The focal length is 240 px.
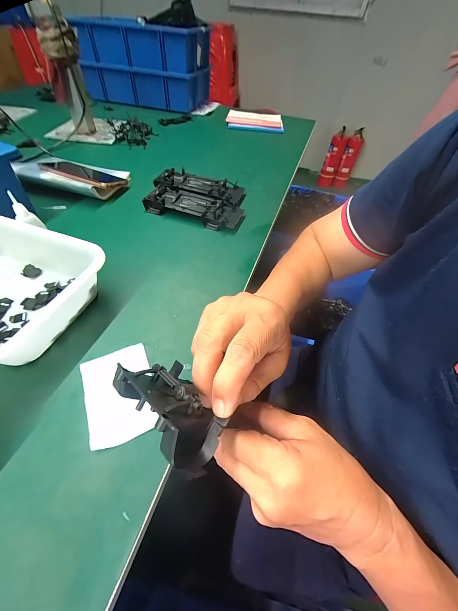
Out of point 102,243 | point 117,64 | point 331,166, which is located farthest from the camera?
point 331,166

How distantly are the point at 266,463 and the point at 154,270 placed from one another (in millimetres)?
321

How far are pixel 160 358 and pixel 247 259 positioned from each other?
8.68 inches

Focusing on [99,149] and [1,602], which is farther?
[99,149]

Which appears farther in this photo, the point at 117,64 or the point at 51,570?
the point at 117,64

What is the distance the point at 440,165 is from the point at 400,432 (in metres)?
0.222

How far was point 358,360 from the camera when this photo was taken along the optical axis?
246 millimetres

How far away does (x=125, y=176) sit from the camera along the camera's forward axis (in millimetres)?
564

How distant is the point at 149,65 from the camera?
82.9 cm

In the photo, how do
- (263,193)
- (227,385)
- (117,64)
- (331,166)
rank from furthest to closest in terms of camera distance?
(331,166), (117,64), (263,193), (227,385)

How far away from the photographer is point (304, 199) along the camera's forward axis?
143.9 centimetres

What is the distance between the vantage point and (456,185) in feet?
0.583

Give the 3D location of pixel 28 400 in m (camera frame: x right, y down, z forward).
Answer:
(-0.210, 0.100, 0.251)

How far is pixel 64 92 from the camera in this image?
2.081ft

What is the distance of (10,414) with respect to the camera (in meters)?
0.240

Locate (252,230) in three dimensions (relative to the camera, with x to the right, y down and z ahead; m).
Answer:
(0.045, -0.147, 0.465)

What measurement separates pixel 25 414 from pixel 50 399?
0.076 feet

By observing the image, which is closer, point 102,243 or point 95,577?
point 95,577

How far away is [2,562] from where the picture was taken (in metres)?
0.182

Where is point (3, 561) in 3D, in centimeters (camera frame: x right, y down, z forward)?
(-17.2, 19.5, 18.3)

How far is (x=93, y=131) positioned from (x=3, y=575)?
93.3cm

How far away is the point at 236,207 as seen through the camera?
0.492 meters

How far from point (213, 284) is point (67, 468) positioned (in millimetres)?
270
